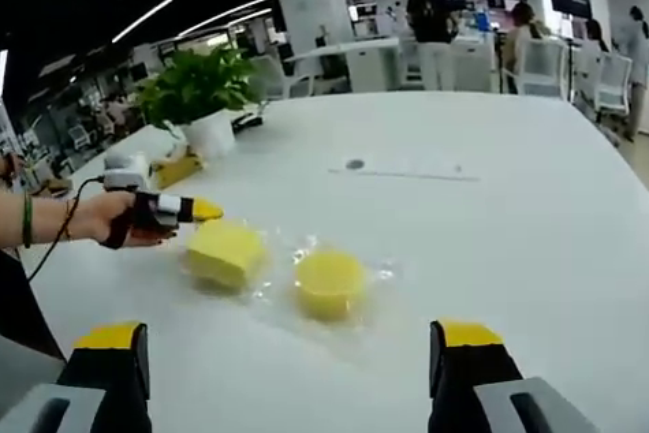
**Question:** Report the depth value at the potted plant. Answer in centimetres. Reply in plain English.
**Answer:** The camera is 65.5 cm from the potted plant.

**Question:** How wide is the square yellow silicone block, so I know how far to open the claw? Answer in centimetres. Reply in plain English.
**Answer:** Maybe 10.1 cm.

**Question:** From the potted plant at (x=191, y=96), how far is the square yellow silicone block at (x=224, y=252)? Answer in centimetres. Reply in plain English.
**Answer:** It comes to 46.2 cm.

